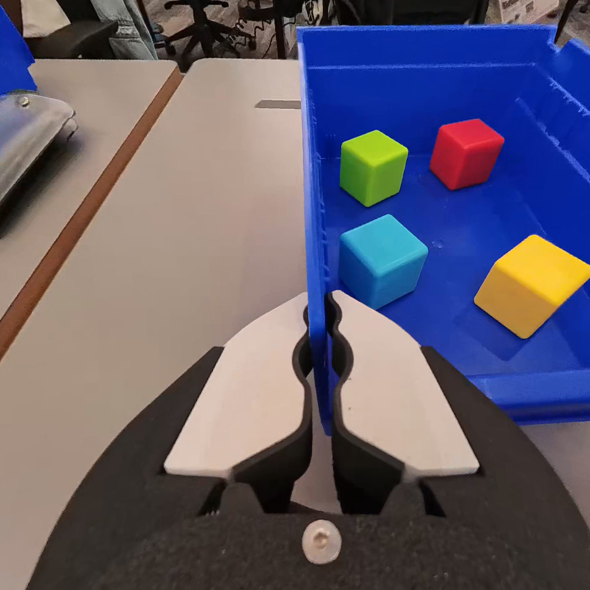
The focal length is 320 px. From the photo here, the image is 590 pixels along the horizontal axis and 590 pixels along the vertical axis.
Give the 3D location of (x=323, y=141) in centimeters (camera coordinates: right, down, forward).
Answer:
(3.1, -14.8, 32.4)

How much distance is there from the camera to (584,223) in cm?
21.5

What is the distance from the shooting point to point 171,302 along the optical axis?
26.1cm

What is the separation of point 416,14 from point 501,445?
1.944m

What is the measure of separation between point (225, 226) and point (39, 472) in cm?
22.0

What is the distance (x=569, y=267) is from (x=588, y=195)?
0.081 meters

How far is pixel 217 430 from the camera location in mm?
71

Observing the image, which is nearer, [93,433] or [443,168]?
[93,433]

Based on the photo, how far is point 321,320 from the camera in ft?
0.358

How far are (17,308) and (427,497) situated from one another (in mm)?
327

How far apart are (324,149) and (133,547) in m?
0.338

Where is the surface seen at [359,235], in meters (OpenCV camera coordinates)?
(0.043, -0.037, 0.205)

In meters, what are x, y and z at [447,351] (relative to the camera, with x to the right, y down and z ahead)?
(0.099, 0.037, 0.195)

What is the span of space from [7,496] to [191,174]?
30.8 centimetres

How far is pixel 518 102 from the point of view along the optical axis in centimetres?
28.7

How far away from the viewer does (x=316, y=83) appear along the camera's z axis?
29.1cm

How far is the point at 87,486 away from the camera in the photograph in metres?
0.062

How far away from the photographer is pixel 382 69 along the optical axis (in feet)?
0.927

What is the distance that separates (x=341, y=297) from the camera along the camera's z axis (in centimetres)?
11.7
